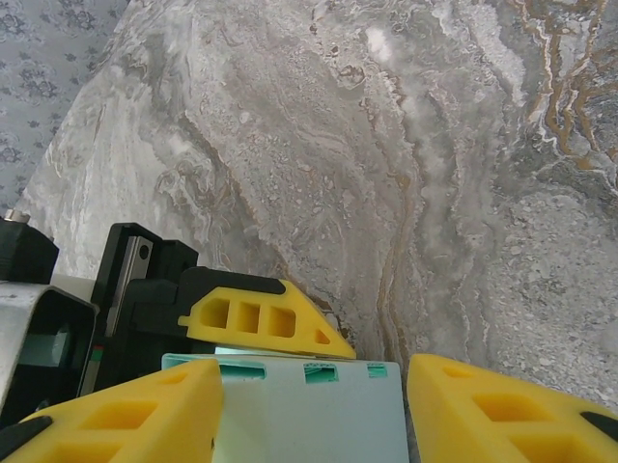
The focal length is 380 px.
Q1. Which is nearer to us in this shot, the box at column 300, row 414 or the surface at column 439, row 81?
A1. the box at column 300, row 414

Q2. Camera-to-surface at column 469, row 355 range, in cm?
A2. about 16.2 centimetres

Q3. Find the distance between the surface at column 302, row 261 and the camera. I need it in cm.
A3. about 22.6 centimetres

